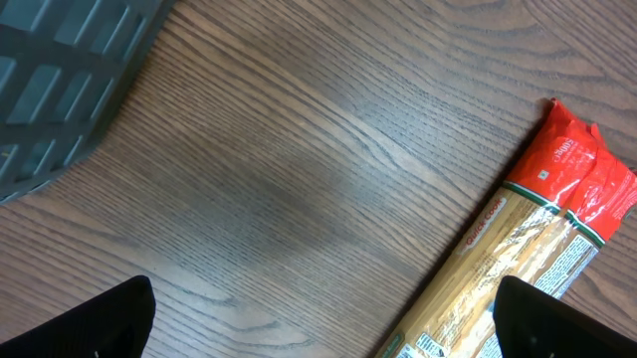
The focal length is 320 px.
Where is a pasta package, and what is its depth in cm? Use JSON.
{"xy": [558, 207], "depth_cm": 21.7}
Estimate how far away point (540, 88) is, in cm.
23.2
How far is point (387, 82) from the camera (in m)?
0.226
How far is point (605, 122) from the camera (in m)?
0.239
